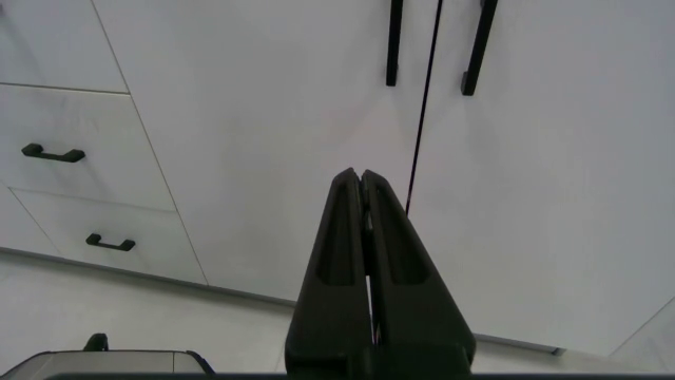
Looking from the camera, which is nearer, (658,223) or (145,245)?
(658,223)

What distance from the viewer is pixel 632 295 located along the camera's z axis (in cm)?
48.1

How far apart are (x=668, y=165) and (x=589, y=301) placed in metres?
0.248

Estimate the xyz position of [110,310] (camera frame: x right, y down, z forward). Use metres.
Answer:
(-0.530, 0.275, 0.788)

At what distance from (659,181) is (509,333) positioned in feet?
1.160

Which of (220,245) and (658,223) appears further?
(220,245)

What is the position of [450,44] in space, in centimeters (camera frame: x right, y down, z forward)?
(10.7, -13.9, 31.9)

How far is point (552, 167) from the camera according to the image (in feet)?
1.240

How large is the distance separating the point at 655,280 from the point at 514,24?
410mm

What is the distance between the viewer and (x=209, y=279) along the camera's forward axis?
703mm

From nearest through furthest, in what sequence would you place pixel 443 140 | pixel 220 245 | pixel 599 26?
pixel 599 26, pixel 443 140, pixel 220 245

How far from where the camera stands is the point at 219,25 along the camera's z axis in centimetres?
37.1

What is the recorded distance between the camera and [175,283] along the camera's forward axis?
2.734 ft

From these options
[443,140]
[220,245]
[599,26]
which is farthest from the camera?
[220,245]

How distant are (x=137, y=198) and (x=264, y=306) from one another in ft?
1.201

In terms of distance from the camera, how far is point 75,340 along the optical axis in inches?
29.19

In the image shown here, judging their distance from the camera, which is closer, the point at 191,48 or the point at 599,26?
the point at 599,26

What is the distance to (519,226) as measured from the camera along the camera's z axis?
44.1cm

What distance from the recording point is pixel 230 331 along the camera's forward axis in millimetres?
746

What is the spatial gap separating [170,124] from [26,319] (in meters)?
0.696

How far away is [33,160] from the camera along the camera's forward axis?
586mm

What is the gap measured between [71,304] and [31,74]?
58.3 centimetres

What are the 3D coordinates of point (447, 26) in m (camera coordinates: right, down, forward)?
(0.101, -0.152, 0.310)
